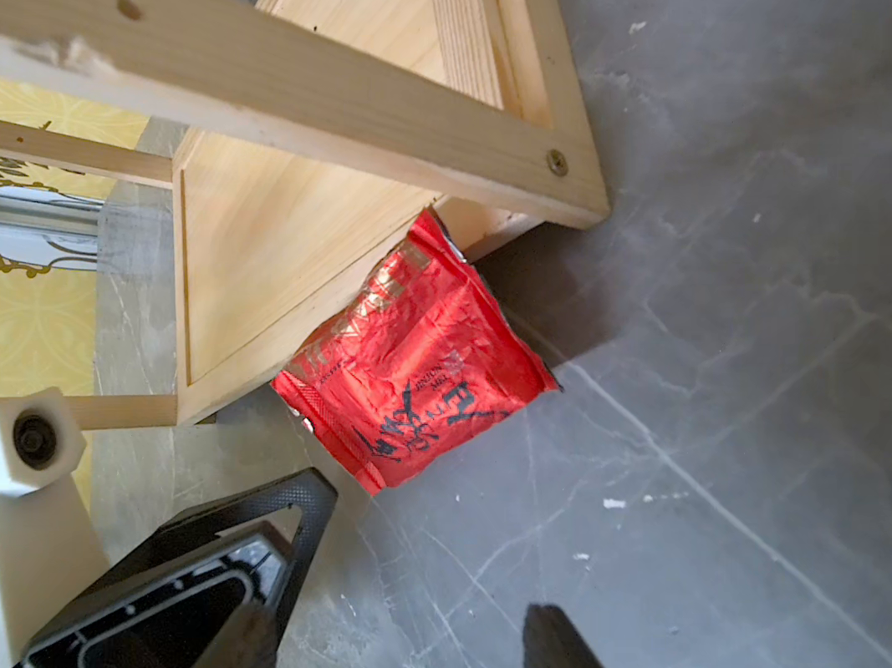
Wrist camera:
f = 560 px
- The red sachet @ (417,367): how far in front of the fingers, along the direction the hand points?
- 76 millimetres.
